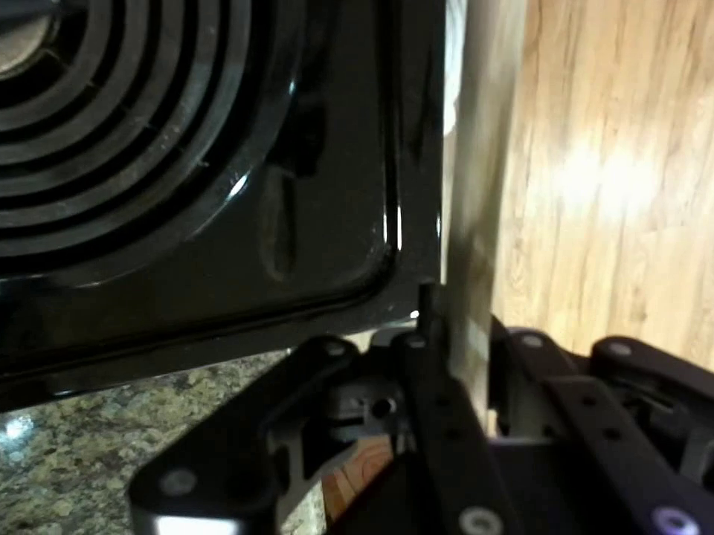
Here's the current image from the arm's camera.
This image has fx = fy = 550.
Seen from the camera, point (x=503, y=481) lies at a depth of 77 mm.
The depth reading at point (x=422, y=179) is 253 mm.
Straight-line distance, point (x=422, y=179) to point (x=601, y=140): 1272 mm.
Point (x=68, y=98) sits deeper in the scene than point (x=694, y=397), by 84 mm.
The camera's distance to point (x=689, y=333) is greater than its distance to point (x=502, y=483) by 1654 mm.
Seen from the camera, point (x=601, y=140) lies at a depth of 1356 mm.
